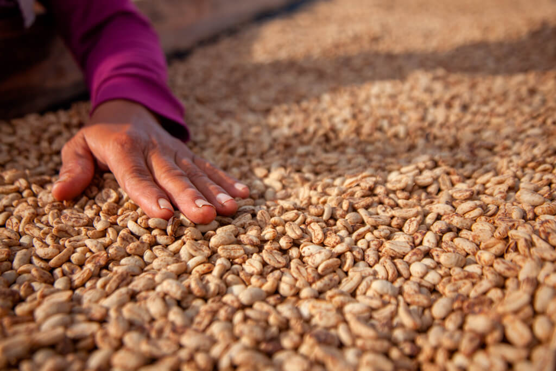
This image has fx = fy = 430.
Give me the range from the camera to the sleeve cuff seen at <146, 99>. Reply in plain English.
The sleeve cuff seen at <146, 99> appears at a camera distance of 0.356 meters.
